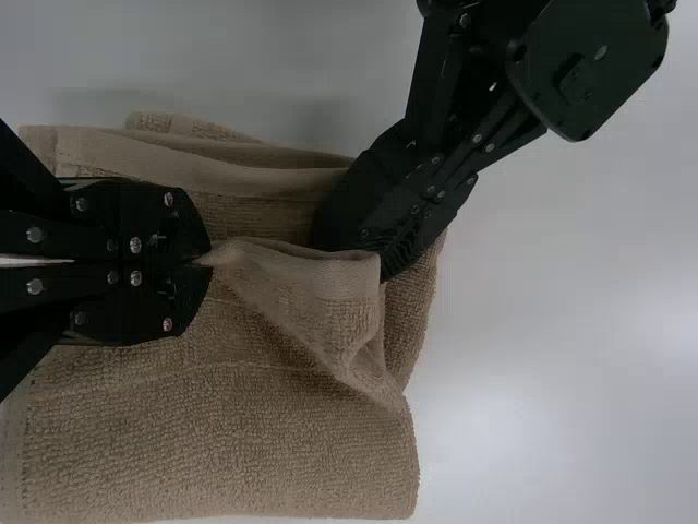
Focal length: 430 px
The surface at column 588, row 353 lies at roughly 0.336 m from the camera.
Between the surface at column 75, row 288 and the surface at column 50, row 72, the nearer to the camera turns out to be the surface at column 75, row 288.
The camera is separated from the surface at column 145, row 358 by 0.249 m.
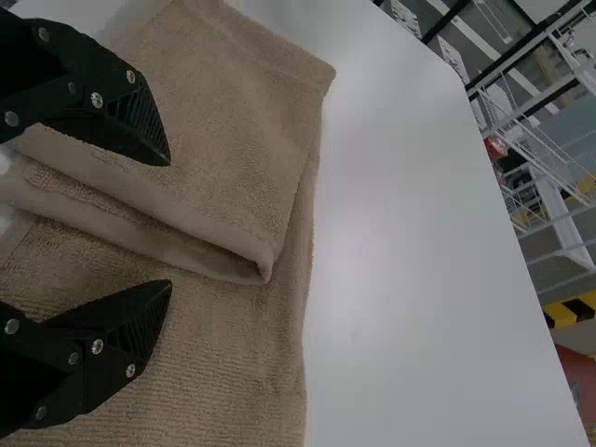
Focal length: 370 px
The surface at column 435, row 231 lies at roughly 0.406 m from the camera.
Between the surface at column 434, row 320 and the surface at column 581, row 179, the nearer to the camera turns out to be the surface at column 434, row 320.
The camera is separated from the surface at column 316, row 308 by 0.264 m.
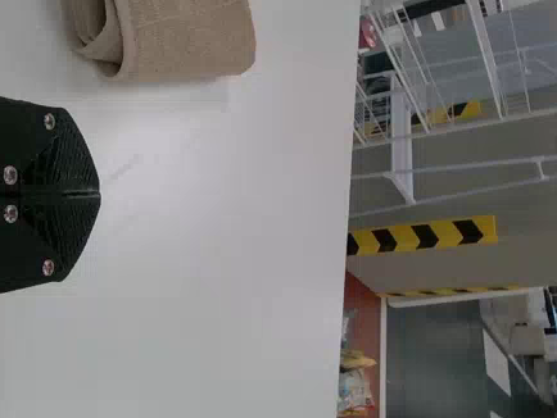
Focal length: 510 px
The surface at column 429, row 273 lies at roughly 2.662 m from the camera.
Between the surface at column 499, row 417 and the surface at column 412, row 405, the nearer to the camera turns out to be the surface at column 412, row 405.
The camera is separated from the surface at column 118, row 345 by 0.316 m.
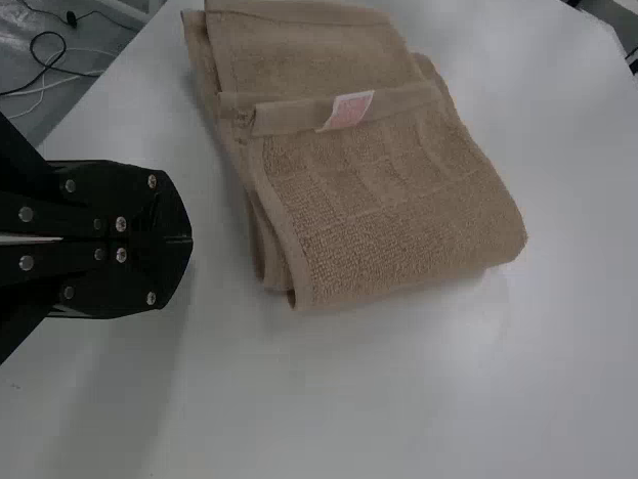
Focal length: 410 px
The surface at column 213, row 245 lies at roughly 0.216 m from the camera.
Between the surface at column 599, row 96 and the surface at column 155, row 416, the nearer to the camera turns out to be the surface at column 155, row 416.
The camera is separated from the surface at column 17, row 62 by 1.176 m.
